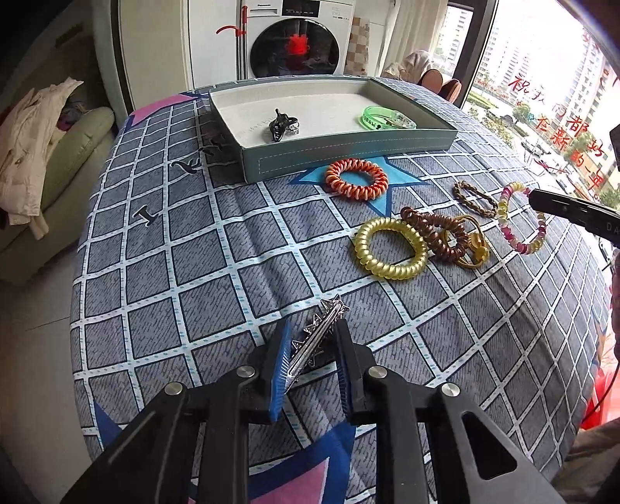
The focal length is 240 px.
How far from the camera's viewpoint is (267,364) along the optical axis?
80 mm

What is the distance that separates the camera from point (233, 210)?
6.78 inches

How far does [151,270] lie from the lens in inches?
5.62

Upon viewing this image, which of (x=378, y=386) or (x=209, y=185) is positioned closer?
(x=378, y=386)

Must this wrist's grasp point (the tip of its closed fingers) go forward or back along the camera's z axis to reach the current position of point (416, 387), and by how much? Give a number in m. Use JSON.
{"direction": "back", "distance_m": 0.063}

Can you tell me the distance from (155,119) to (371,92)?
0.384 metres

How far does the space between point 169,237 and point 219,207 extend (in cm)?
4.6

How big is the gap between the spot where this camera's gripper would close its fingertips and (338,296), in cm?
2.6

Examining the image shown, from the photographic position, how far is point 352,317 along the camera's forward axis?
0.448 ft

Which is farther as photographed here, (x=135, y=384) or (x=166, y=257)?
(x=166, y=257)

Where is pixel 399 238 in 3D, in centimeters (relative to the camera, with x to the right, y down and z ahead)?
(6.6, -2.0, 17.3)

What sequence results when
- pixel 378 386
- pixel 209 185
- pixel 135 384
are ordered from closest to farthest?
pixel 378 386, pixel 135 384, pixel 209 185

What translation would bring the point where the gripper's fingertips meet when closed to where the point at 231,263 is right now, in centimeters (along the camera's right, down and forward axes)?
(-5.2, -3.6, 1.8)

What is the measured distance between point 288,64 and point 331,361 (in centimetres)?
145.3

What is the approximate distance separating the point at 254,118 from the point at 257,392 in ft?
0.996

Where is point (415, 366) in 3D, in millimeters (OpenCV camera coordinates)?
(61, 60, 123)

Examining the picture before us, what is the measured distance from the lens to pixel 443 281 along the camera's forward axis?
155mm

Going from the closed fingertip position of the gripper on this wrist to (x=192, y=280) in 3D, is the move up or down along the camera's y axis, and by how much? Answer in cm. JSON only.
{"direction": "up", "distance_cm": 2.5}

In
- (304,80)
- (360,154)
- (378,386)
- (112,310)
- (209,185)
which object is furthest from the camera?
(304,80)

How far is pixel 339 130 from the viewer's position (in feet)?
0.826

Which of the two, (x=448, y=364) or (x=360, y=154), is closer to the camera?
(x=448, y=364)

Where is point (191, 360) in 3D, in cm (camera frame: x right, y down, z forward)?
(-6.9, 5.4, 11.6)

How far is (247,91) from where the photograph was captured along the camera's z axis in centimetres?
27.8

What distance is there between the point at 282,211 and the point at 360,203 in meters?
0.065

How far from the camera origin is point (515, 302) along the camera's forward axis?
15.1 centimetres

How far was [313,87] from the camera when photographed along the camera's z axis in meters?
0.317

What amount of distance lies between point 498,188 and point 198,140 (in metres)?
0.394
